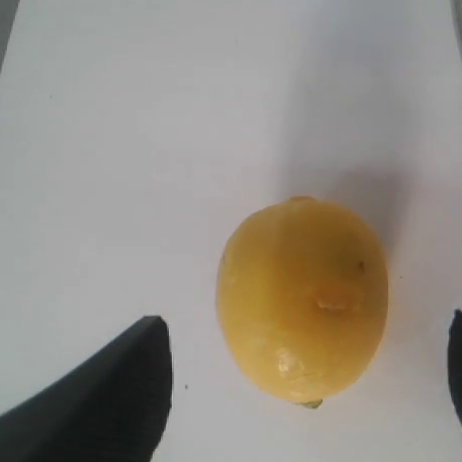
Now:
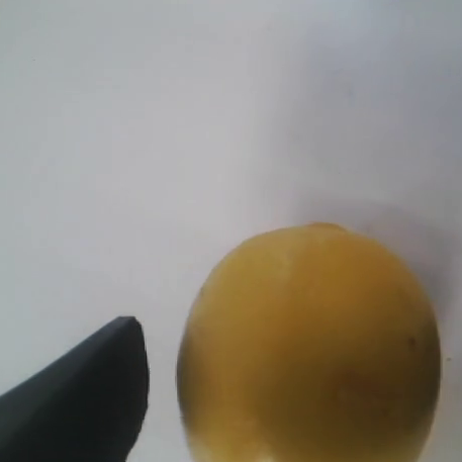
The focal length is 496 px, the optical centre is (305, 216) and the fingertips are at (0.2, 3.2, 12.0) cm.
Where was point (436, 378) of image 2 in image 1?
[384, 292]
